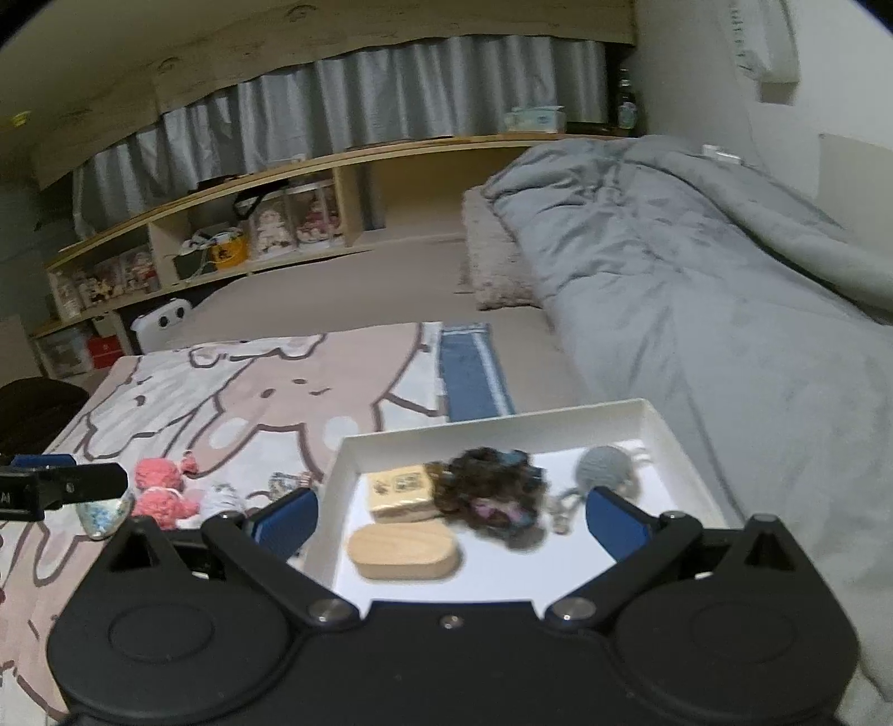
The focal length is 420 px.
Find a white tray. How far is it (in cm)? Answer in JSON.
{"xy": [502, 433], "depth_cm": 40.8}
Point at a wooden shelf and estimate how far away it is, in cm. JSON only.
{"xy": [349, 206], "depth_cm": 113.0}
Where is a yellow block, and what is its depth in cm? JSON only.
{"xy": [400, 492], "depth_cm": 36.2}
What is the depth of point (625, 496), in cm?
32.5
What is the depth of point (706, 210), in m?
0.584
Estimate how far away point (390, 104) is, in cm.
117.2
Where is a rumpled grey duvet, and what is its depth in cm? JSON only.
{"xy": [725, 291], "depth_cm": 39.8}
